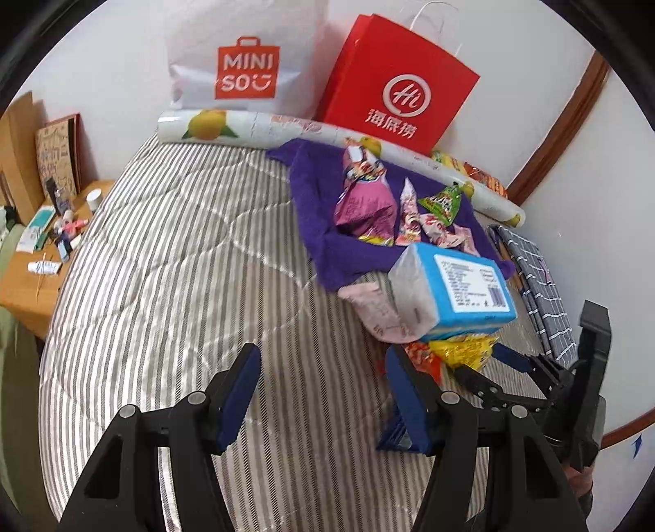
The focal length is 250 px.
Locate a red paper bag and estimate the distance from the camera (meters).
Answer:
[397, 86], 0.302 meters

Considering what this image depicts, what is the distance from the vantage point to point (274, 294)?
8.69 inches

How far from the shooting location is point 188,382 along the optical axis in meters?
0.155

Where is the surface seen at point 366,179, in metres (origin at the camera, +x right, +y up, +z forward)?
(0.048, 0.116, 0.259)

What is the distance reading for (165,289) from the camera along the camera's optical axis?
0.186 metres

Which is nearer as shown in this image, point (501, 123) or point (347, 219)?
point (347, 219)

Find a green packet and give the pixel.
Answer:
(444,203)

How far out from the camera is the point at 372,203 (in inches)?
9.72

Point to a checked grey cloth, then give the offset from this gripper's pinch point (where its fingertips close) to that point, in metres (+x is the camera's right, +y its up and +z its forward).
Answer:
[536, 287], offset (0.418, 0.029, 0.229)

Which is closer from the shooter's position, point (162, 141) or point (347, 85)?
point (162, 141)

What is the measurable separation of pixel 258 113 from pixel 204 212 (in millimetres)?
176

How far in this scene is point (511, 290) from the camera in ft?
1.256

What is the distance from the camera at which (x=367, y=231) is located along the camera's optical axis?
0.275 metres

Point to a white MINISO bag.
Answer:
(242, 61)

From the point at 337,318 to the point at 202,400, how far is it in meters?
0.167

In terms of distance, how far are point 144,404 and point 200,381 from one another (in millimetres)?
50

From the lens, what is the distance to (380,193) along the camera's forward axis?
0.822 ft

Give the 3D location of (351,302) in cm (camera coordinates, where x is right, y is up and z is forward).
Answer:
(2.6, -1.7, 22.8)

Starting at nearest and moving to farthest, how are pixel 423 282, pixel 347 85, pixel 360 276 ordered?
pixel 423 282
pixel 360 276
pixel 347 85

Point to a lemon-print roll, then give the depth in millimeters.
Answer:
(287, 127), 308 millimeters

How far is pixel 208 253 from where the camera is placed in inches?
8.69

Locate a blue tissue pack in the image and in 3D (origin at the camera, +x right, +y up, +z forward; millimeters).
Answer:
(455,287), at (126, -3, 218)

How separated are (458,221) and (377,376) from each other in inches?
13.79
